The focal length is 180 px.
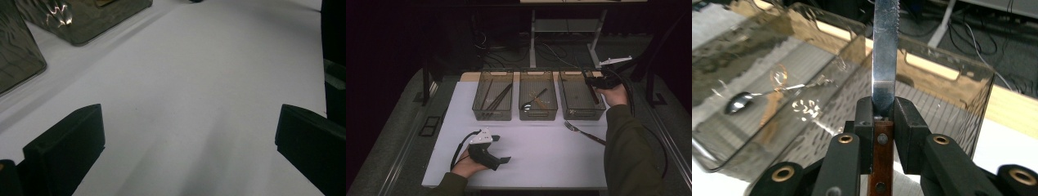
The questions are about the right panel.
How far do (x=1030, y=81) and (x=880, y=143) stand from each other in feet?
4.943

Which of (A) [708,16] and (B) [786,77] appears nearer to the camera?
(B) [786,77]

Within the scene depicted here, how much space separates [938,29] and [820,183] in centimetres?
162.5

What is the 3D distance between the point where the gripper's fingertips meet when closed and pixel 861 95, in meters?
0.167

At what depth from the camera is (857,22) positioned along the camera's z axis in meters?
0.283

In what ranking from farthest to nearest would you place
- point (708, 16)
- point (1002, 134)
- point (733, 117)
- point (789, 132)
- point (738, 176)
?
point (708, 16)
point (733, 117)
point (1002, 134)
point (789, 132)
point (738, 176)

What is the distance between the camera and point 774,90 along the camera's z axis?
29.8 centimetres

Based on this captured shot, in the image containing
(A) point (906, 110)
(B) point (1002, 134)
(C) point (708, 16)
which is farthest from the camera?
(C) point (708, 16)

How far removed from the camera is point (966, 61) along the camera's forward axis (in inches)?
8.77

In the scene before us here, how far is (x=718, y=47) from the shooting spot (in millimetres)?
277

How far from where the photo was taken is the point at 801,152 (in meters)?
0.225

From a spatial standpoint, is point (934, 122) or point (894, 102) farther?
point (934, 122)

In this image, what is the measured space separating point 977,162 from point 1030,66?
1.429m

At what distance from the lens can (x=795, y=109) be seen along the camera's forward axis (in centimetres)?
21.2

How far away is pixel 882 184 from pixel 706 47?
1.070 feet

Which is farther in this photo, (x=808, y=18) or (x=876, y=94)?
(x=808, y=18)

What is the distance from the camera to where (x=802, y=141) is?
23.3 centimetres

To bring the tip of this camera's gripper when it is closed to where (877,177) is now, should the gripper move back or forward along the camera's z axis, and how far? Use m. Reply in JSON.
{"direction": "back", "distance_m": 0.026}

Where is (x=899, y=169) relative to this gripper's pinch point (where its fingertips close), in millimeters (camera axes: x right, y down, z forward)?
(35, 83, 110)

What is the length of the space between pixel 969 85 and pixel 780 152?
266 mm

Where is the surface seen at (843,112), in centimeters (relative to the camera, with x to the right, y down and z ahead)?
(-3.0, 2.0, 24.8)

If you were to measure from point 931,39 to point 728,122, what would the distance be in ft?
4.645

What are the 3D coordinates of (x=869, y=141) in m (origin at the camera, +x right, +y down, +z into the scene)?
(0.002, 0.018, 0.072)

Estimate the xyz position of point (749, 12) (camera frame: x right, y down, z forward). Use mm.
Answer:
(-295, -219, 451)

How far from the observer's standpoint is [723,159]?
0.209m

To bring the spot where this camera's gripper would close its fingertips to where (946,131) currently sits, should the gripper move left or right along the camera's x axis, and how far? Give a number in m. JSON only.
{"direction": "right", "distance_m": 0.106}

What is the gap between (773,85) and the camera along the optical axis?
309mm
